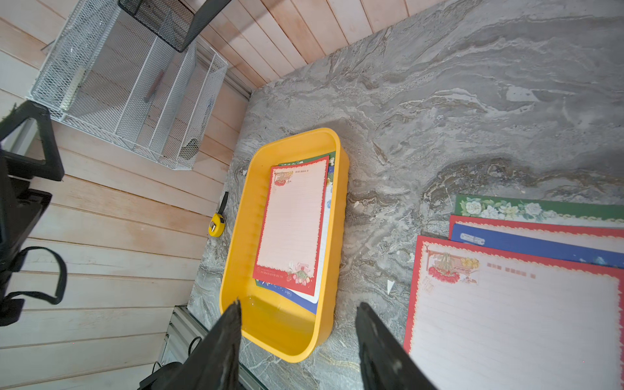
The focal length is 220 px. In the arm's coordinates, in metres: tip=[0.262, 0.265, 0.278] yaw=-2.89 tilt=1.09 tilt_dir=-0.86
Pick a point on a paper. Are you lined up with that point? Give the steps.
Paper: pixel (514, 321)
Going straight down, the gripper lands at: (434, 310)
Gap right in the image ≈ 0.072 m
Gap up in the image ≈ -0.008 m
Image right, in the arm's axes = (cos(yaw), sin(yaw)) = (cos(-2.89), sin(-2.89)) = (-0.969, -0.249)
Image up, in the arm's axes = (-sin(yaw), cos(yaw)) = (0.249, -0.969)
Move = gap right × image right + gap up × image up = 0.072 × (-0.969, -0.249) + (-0.008) × (0.249, -0.969) = (-0.072, -0.010) m
Target = tip + move = (0.262, 0.265) + (-0.072, -0.010) = (0.190, 0.255) m
Length of the move = √((-0.072)² + (-0.010)²) = 0.073 m
Lined up (within 0.02 m)? 0.073 ≥ 0.02, so no
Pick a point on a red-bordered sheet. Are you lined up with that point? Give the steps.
Red-bordered sheet: pixel (287, 257)
Going straight down, the gripper lands at: (434, 310)
Gap right in the image ≈ -0.248 m
Gap up in the image ≈ 0.085 m
Image right, in the arm's axes = (cos(yaw), sin(yaw)) = (cos(-2.89), sin(-2.89)) = (-0.969, -0.249)
Image up, in the arm's axes = (-sin(yaw), cos(yaw)) = (0.249, -0.969)
Move = gap right × image right + gap up × image up = -0.248 × (-0.969, -0.249) + 0.085 × (0.249, -0.969) = (0.261, -0.021) m
Target = tip + move = (0.262, 0.265) + (0.261, -0.021) = (0.523, 0.244) m
Length of the move = √(0.261² + (-0.021)²) = 0.262 m
Lined up (within 0.02 m)? 0.262 ≥ 0.02, so no
